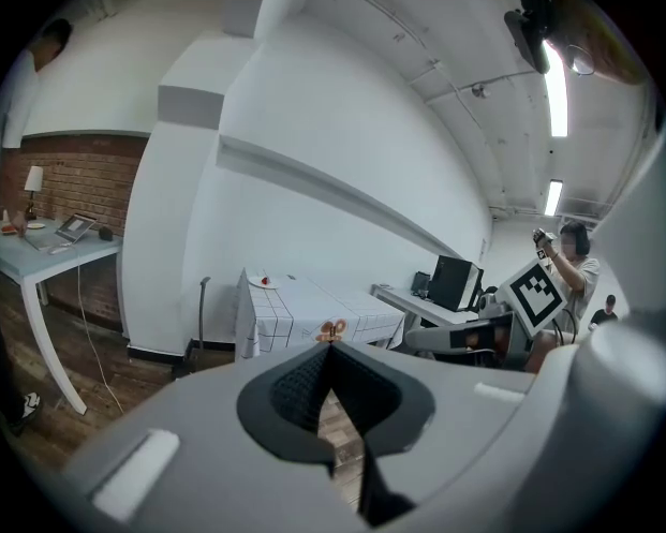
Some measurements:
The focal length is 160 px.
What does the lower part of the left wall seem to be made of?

Reddish-brown brick

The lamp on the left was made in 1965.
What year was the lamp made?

1965

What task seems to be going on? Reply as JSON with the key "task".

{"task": "gripping or moving a small orange-brown object near a cloth-covered table"}

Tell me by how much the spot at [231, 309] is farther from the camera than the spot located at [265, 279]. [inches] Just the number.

7.1

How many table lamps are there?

There is one table lamp, on the left.

